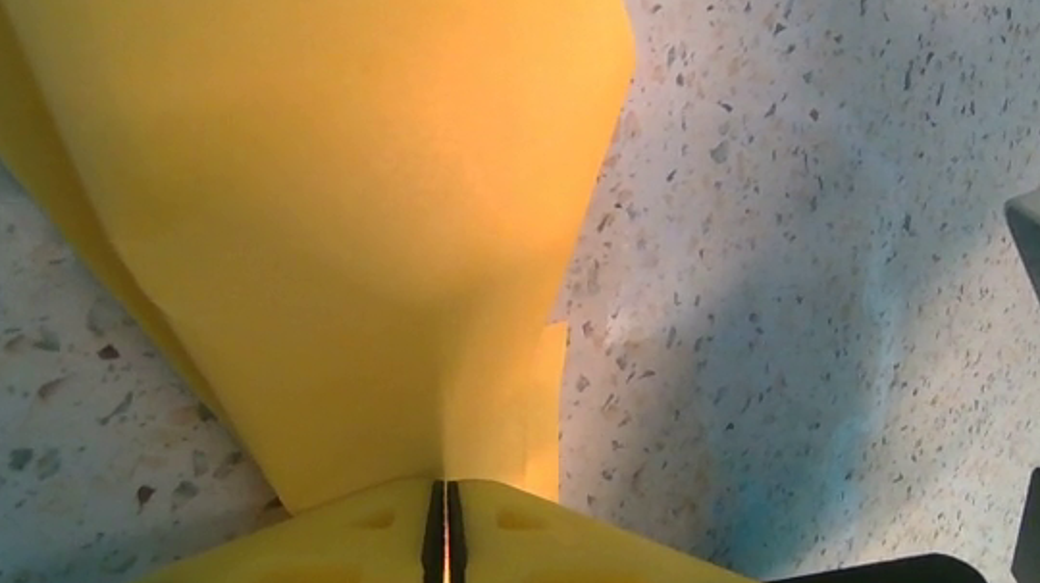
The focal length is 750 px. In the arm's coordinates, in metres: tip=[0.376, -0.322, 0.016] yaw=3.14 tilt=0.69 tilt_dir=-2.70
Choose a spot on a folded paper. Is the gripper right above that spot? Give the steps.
Folded paper: at (318, 122)
Spot straight below the gripper: (425, 498)
Gap right in the image: about -0.016 m
Gap up in the image: about 0.048 m
Image right, in the arm's axes = (cos(yaw), sin(yaw)) = (cos(3.14), sin(3.14)) = (-1.000, 0.002)
Image up, in the arm's axes = (-sin(yaw), cos(yaw)) = (-0.002, -1.000)
Move = gap right * image right + gap up * image up = -0.016 * (-1.000, 0.002) + 0.048 * (-0.002, -1.000) = (0.016, -0.048) m
New position = tip + move = (0.376, -0.322) + (0.016, -0.048) = (0.392, -0.370) m
Length of the move = sqrt(0.016^2 + (-0.048)^2) = 0.051 m
Lined up (within 0.02 m)? 0.051 >= 0.02, so no
